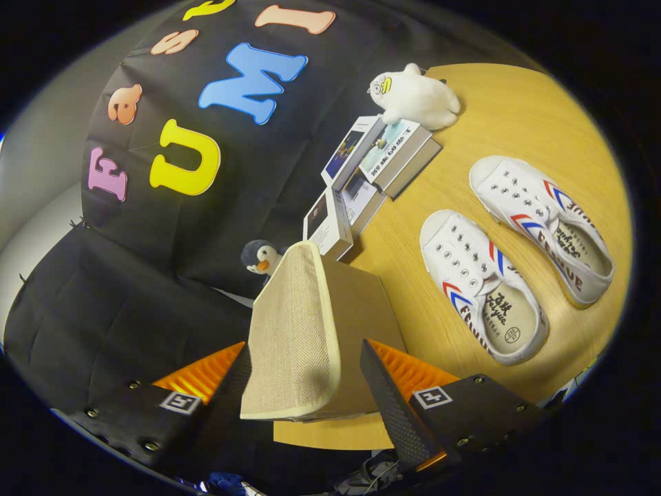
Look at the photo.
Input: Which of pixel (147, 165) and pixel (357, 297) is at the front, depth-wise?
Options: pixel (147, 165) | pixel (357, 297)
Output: pixel (357, 297)
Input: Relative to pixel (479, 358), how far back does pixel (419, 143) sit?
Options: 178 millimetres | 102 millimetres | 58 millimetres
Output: 178 millimetres
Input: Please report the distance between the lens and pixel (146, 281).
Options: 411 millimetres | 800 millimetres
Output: 800 millimetres
